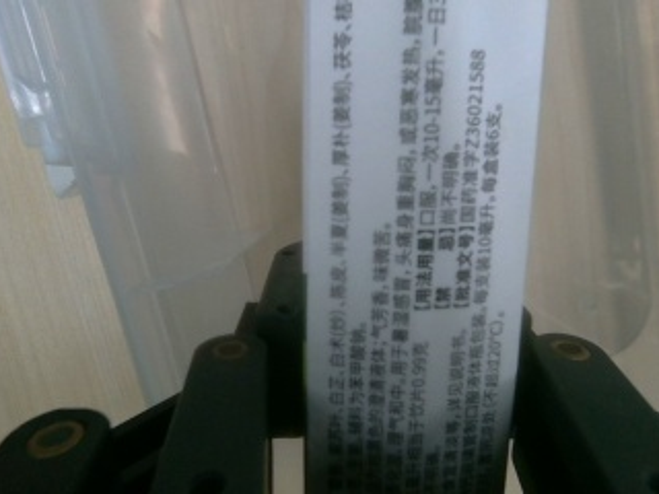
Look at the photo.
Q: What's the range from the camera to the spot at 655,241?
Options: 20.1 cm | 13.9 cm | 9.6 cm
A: 20.1 cm
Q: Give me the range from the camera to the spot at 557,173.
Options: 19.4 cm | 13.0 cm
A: 19.4 cm
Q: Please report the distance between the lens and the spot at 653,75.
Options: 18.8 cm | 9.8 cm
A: 18.8 cm
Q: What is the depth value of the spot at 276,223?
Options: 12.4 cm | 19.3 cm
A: 19.3 cm
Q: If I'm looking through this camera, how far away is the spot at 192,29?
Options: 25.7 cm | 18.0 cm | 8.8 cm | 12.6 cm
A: 18.0 cm
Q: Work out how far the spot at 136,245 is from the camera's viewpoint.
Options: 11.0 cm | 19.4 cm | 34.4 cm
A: 19.4 cm
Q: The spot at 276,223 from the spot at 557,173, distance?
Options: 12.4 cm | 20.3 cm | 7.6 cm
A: 12.4 cm
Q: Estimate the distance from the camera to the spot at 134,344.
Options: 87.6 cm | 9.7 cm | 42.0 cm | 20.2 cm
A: 20.2 cm
